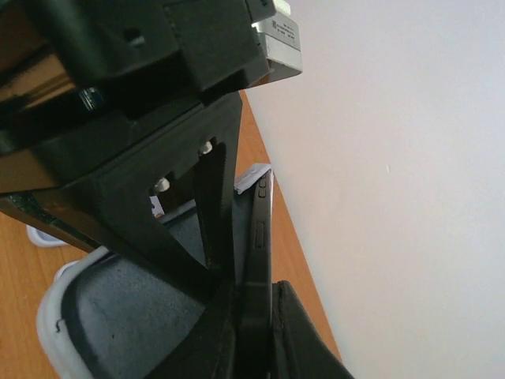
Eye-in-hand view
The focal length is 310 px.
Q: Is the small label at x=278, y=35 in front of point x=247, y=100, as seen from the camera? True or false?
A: true
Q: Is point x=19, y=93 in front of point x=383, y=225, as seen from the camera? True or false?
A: true
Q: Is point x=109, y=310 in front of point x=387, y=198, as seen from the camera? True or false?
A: true
